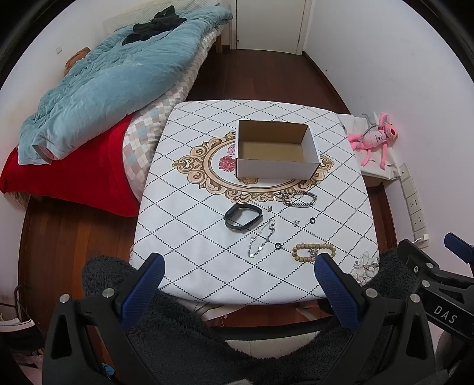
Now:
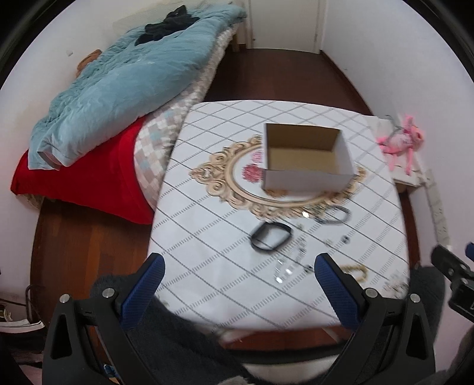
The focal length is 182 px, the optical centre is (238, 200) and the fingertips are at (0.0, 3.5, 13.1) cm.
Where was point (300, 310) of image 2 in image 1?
[274, 284]
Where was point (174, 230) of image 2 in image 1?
[158, 214]
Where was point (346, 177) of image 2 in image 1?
[312, 166]
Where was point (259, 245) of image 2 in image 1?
[233, 225]
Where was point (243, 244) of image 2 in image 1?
[219, 224]
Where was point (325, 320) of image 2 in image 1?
[298, 294]
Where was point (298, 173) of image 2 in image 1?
[266, 161]
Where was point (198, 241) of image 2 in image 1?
[179, 222]
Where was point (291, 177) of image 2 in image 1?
[260, 165]
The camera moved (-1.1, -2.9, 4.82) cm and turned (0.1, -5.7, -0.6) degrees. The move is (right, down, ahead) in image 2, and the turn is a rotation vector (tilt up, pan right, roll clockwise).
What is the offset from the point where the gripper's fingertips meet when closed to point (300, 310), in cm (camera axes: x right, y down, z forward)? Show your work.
Same point in image 1: (274, 284)
Lens distortion: too large to triangulate
Estimated depth: about 25.7 cm
Right of the camera: about 10.6 cm
Down from the camera: about 18.7 cm
From the fingertips = (right, down, depth) - fingertips = (10.6, 18.7, 25.7) - (0.0, 3.5, 13.1) = (10.6, 15.2, 12.6) cm
Between the fingers? no
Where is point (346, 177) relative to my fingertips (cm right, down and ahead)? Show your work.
Same point in image 1: (312, 166)
Lens distortion: too large to triangulate
Estimated depth: about 28.7 cm
Right of the camera: about 19.6 cm
Down from the camera: about -4.3 cm
From the fingertips = (right, down, depth) - fingertips = (19.6, -4.3, 28.7) - (0.0, 3.5, 13.1) = (19.6, -7.8, 15.6) cm
Between the fingers? no
